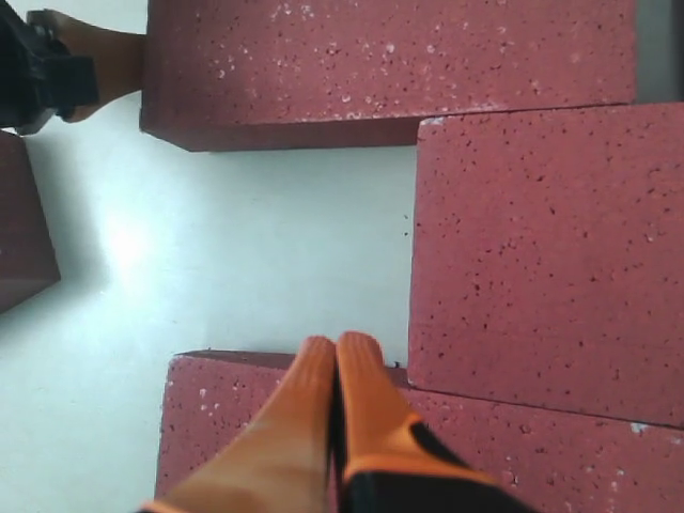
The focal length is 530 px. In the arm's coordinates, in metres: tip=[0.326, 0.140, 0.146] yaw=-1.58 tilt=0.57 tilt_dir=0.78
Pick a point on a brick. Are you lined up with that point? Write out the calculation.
Brick: pixel (271, 74)
Where the gripper would land: (442, 321)
Offset right in the picture ≈ -0.095 m
Offset up in the picture ≈ 0.120 m
Picture right, in the arm's axes = (cos(yaw), sin(yaw)) = (cos(-1.58), sin(-1.58)) = (-0.009, -1.000)
Picture up, in the arm's axes = (-sin(yaw), cos(yaw)) = (1.000, -0.009)
Move = offset right × picture right + offset up × picture up = -0.095 × (-0.009, -1.000) + 0.120 × (1.000, -0.009) = (0.121, 0.094) m
New position = tip + move = (0.326, 0.140) + (0.121, 0.094) = (0.447, 0.234) m
Length of the move = √(0.121² + 0.094²) = 0.153 m
Lined up (within 0.02 m)? 0.153 ≥ 0.02, so no
